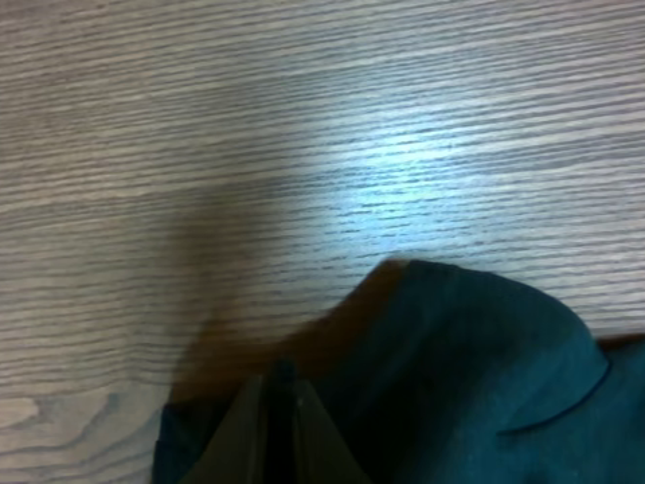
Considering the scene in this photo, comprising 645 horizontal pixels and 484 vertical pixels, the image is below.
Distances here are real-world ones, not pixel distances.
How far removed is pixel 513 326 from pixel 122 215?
17.2cm

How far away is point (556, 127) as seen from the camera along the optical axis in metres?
0.19

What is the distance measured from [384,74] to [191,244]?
0.11 m

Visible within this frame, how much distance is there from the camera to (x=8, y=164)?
186mm

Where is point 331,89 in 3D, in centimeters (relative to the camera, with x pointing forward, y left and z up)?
(18.8, -0.3, 6.5)

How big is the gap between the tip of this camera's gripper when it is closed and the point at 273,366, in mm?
105

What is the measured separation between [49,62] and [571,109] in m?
0.23

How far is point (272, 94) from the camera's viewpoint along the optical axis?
7.37 inches

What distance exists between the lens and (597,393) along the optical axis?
0.20 meters

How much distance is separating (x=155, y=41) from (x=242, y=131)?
5.5cm

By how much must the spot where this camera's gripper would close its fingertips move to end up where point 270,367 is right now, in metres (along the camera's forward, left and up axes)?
(0.102, 0.014, -0.023)

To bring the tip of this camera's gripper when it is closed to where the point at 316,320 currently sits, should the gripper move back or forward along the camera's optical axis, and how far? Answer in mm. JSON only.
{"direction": "forward", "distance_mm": 101}

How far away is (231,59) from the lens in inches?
7.30

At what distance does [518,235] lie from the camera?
0.20 meters

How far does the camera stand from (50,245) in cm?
18.9

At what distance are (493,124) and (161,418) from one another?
0.650 feet

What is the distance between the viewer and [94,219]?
18.9 cm

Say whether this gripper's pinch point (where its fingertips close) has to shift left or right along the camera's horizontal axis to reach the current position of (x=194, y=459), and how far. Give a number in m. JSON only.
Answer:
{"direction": "left", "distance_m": 0.048}

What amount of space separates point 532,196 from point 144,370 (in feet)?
0.62

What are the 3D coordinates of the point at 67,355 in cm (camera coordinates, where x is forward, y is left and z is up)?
(19.4, 11.9, -5.3)

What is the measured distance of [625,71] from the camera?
192 millimetres

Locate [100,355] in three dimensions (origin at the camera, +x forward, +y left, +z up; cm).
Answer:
(19.4, 10.4, -5.3)
